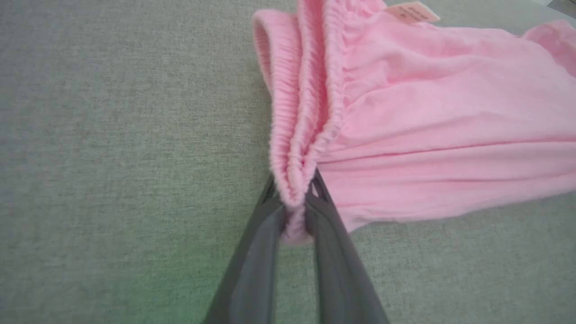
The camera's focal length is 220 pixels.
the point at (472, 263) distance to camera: 0.125 metres
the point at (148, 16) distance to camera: 0.145 metres
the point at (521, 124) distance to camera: 0.149 metres
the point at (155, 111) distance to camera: 0.121 metres
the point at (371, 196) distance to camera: 0.123 metres
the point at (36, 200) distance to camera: 0.097 metres
